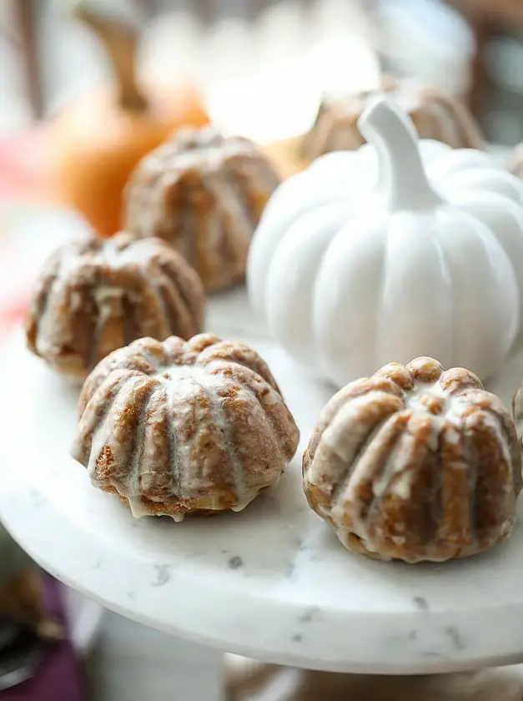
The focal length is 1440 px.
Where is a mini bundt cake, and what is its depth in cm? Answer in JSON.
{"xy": [184, 426], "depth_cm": 39.8}
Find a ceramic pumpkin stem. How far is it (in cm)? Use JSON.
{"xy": [397, 156], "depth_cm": 44.8}
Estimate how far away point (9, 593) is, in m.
0.596
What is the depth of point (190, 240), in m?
0.534
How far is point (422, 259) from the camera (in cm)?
43.7
